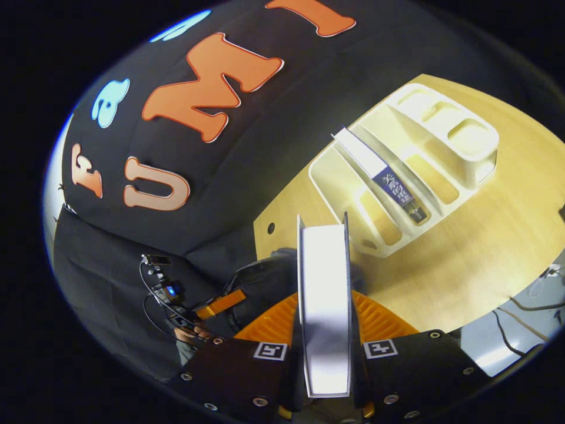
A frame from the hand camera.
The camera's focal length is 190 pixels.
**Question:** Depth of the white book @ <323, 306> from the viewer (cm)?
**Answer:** 10.7 cm

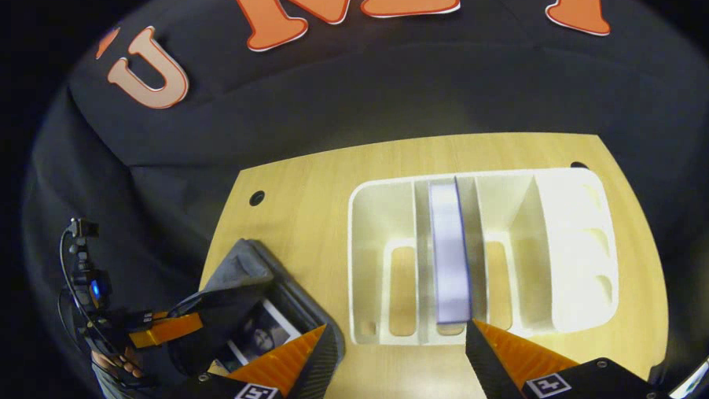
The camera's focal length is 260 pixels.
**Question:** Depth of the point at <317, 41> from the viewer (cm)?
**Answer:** 35.5 cm

